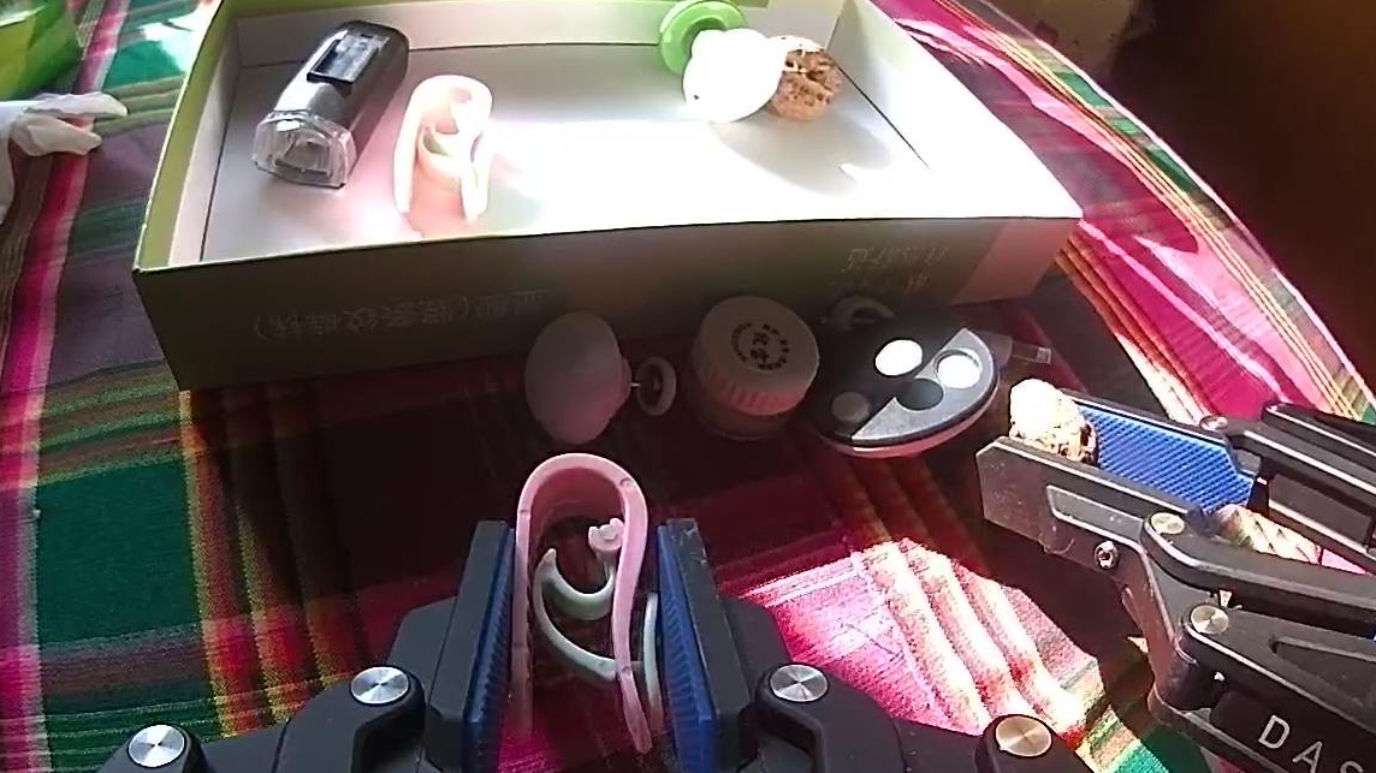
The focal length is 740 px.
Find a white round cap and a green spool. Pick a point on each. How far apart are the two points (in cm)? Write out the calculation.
White round cap: pixel (754, 352), depth ~ 15.3 cm
Green spool: pixel (694, 16), depth ~ 23.3 cm
Offset across the image ~ 11.6 cm
Depth offset = 23.3 - 15.3 = 8.0 cm
Straight-line distance = sqrt(offset across the image**2 + depth offset**2) = sqrt(11.6**2 + 8.0**2) = 14.1 cm
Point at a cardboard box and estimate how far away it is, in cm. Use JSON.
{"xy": [647, 260], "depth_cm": 14.8}
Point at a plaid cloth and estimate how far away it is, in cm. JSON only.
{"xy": [46, 553], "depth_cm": 11.9}
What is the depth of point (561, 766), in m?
0.11
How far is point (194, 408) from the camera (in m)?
0.14
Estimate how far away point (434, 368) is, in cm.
16.0
